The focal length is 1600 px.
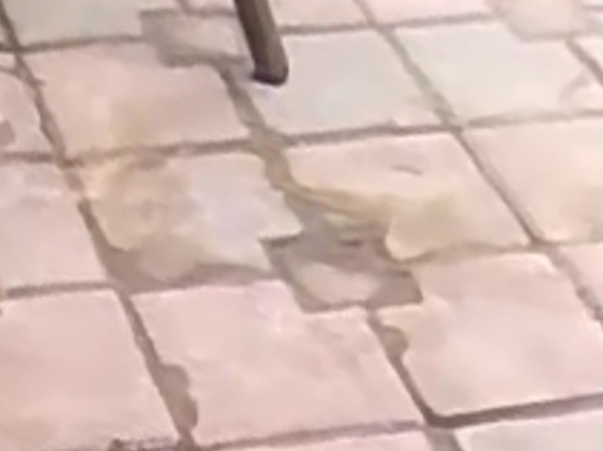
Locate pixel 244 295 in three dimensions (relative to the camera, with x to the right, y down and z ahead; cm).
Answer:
(-5.0, 6.1, 139.0)

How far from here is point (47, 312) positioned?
132.3cm

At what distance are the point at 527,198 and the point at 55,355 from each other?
23.67 inches

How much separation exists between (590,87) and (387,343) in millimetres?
506

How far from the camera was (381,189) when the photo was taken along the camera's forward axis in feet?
5.233

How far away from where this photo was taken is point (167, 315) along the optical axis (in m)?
1.331

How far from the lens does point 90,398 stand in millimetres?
1238

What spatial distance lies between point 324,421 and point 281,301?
151 mm

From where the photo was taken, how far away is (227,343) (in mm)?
1329

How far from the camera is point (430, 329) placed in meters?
1.379

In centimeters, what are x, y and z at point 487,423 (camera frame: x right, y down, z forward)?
(14.7, 15.8, 128.4)

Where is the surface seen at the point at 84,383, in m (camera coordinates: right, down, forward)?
(-0.172, 0.126, 1.254)

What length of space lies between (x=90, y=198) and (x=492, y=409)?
435mm

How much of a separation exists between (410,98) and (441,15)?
21.8 cm

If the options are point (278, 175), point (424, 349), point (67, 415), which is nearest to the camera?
point (67, 415)

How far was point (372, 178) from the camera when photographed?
1628 mm

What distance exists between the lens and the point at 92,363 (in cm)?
127.6

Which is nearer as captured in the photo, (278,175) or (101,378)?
(101,378)

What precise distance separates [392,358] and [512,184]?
0.395 meters

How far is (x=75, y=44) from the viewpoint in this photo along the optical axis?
1.764 m

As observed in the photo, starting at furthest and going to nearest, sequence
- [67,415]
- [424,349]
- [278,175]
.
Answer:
[278,175] > [424,349] > [67,415]

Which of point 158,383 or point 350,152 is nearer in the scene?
point 158,383

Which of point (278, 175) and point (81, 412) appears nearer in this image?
point (81, 412)
